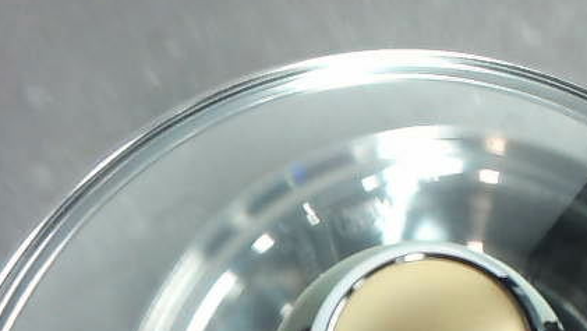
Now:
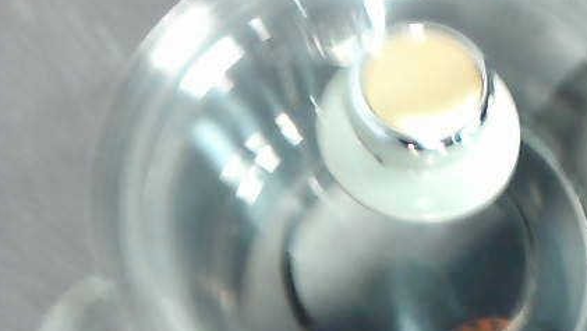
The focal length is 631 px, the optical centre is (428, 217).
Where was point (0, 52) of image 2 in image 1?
[20, 222]
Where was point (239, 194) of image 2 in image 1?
out of view
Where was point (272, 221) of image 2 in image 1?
out of view
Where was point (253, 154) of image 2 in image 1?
out of view
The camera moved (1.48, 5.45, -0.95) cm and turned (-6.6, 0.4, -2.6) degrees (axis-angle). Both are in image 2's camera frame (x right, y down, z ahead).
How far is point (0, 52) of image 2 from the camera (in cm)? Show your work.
Same point in image 1: (20, 222)
Lens distortion: small
With the camera's turn undone = (20, 222) rotated by (6.6, -0.4, 2.6) degrees = (12, 130)
Disparity in y = 130 - 52 = 78 px
Pixels from centre = 130 - 217 = -87 px
Depth = (focal length * move down - pixels from centre * move ahead) / disparity = (631 * 5.45 - (-87) * (-0.95)) / 78 = (3438.95 - 82.65) / 78 = 3356.3 / 78 = 43.0 cm
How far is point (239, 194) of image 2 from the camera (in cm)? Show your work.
Same point in image 1: out of view, so can't triangulate
Depth ~ 29.9 cm
